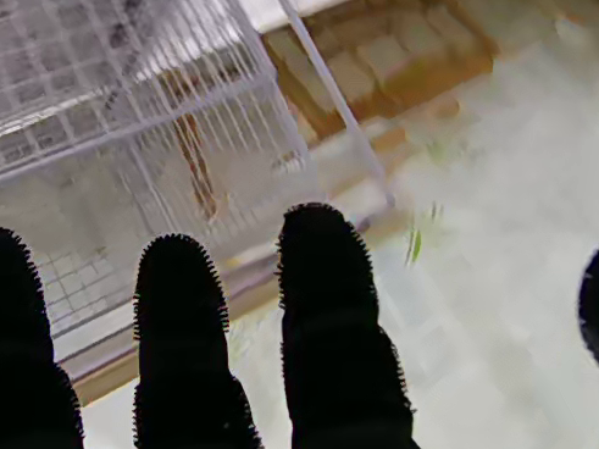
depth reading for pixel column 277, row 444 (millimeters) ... 674
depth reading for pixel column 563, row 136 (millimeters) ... 863
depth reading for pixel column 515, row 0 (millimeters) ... 940
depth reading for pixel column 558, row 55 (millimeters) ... 907
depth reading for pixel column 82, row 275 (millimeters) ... 678
